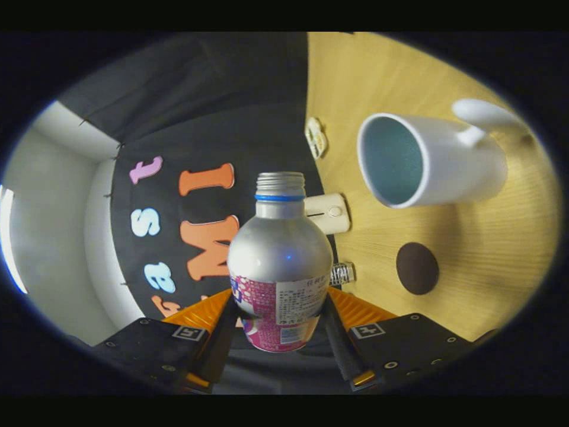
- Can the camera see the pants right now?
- nope
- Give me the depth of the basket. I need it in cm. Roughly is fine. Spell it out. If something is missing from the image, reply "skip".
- skip
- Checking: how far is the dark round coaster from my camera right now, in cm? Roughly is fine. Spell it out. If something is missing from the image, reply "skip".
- twenty-three centimetres
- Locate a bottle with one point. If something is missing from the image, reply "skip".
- (280, 267)
